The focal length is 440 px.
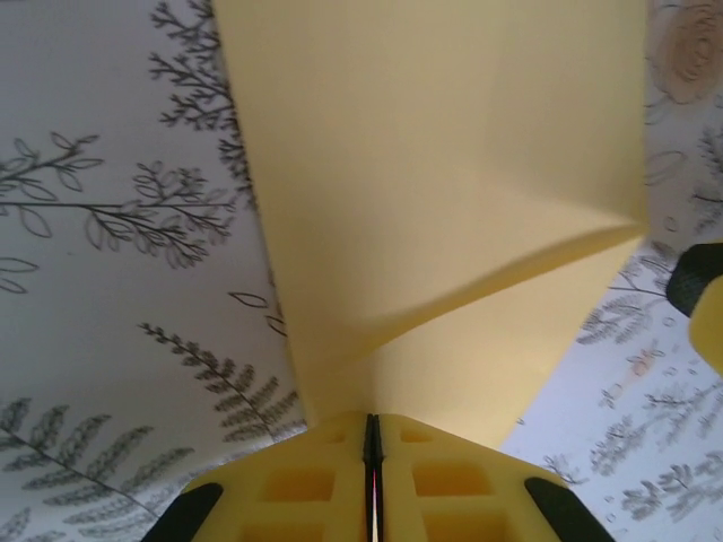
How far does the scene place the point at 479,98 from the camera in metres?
0.093

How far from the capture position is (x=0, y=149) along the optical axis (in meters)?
0.063

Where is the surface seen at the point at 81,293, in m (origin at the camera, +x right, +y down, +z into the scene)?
(-0.047, 0.004, 0.073)

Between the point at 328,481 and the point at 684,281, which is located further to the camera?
the point at 684,281

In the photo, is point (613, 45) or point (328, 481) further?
point (613, 45)

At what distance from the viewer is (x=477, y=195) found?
10.0 centimetres

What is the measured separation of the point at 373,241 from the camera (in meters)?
0.092

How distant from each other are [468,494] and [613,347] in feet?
0.314

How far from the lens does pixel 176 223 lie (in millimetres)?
76

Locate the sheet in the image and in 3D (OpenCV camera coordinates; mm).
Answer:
[452, 192], at (19, -17, 97)

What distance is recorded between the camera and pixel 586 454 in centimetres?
15.3

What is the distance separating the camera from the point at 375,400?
4.09 inches

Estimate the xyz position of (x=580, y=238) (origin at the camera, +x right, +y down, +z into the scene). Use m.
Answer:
(0.057, -0.009, 0.117)

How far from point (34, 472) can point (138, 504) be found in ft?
0.066

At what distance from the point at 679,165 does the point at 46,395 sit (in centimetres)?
16.6

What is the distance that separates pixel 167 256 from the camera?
0.077 m

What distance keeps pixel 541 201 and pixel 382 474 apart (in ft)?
0.248

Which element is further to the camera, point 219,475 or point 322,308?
point 322,308
